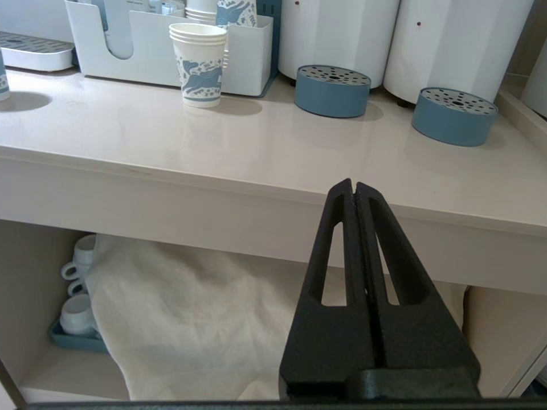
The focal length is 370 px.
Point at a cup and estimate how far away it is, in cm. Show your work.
Position in the image: (198, 39)
Edges: (190, 105), (199, 24)
Span in the image = √((199 - 190)² + (105 - 24)²) = 81 px
Physical span ≈ 10.9 cm
Distance from the camera = focal length × physical span / span in the image = 370 × 10.9 / 81 = 49.8 cm
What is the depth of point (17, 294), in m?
0.613
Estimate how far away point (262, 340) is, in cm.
65.8
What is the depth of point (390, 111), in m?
0.628
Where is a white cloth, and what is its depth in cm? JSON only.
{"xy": [193, 303], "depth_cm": 65.8}
